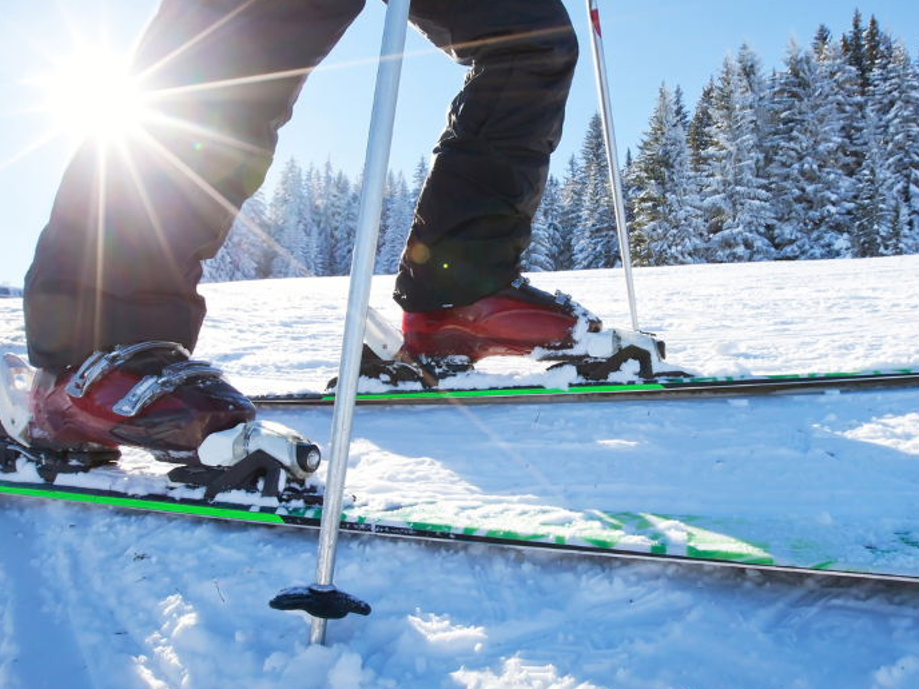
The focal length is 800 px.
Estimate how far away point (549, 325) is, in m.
1.32
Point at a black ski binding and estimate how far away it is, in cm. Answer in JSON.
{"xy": [38, 457], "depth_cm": 95.9}
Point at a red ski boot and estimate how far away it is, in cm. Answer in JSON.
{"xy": [140, 418], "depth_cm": 87.8}
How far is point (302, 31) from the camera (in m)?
0.94
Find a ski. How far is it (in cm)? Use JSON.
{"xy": [739, 537], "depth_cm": 70.2}
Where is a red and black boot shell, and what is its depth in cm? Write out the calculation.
Pixel: (147, 425)
Endpoints: (34, 411), (255, 410)
Size in pixels = √((255 - 34)² + (411 - 410)²) = 221 px
Real size ≈ 24.9 cm
Depth = focal length · real size / size in pixels = 800 · 24.9 / 221 = 90.1 cm
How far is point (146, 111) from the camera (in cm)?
93.6
